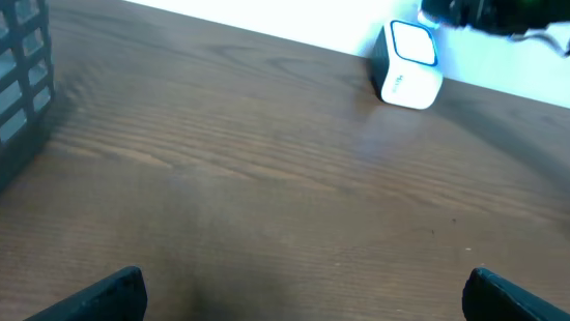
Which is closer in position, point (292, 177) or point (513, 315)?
point (513, 315)

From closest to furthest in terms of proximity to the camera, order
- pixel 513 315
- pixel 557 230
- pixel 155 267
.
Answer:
pixel 513 315
pixel 155 267
pixel 557 230

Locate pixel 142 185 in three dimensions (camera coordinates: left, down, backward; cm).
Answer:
(12.0, 2.2, -28.9)

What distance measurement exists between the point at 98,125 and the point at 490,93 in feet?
2.183

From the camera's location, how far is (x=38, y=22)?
0.235 metres

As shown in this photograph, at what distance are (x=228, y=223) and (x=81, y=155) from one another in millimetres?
142

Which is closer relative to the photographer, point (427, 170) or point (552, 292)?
point (552, 292)

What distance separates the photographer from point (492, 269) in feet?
1.010

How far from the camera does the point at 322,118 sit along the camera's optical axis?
0.430 meters

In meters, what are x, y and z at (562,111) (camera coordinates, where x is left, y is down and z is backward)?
(-0.575, -0.103, -0.665)

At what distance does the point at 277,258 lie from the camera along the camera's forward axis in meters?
0.266

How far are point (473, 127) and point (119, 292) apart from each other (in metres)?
0.551

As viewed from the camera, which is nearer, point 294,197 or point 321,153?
point 294,197

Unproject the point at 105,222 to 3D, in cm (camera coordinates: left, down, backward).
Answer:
(13.4, 4.6, -25.7)

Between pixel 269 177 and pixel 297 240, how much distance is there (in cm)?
7.4

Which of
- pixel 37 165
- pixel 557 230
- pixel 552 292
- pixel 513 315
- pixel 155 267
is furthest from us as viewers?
pixel 557 230

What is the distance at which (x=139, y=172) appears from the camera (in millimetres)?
299

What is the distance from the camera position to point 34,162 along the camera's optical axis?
282 mm

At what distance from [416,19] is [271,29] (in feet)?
0.816

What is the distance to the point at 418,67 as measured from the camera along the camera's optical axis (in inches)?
18.60

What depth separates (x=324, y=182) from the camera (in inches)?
13.52

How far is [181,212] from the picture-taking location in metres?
0.278

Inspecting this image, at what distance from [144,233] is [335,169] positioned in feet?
0.648
